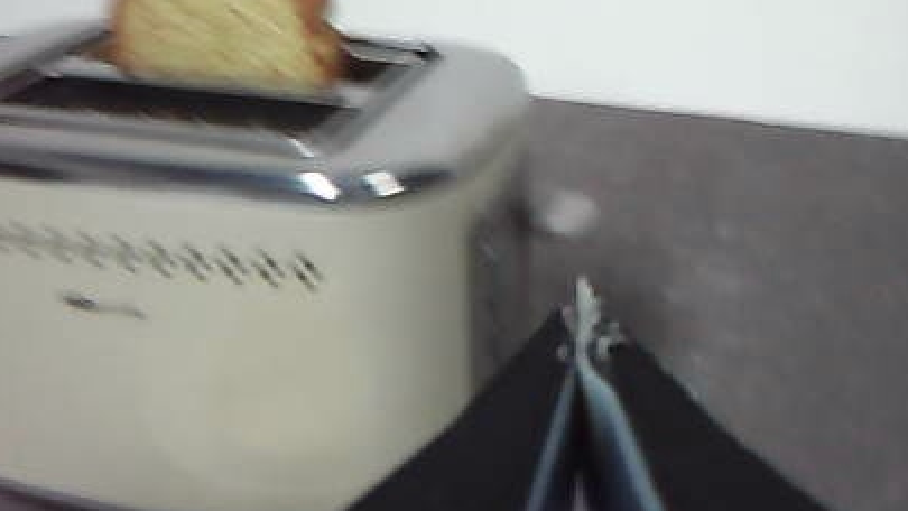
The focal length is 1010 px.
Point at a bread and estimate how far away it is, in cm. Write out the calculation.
Position in the image: (198, 16)
Edges: (113, 20), (326, 20)
Size in pixels = 326 − 113 = 213 px
True size ≈ 8.7 cm
Distance = focal length × true size / size in pixels = 1010 × 8.7 / 213 = 41.3 cm
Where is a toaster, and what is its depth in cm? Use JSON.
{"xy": [209, 303], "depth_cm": 35.3}
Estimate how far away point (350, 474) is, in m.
0.379
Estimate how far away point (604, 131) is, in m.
0.797
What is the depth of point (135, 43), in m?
0.418
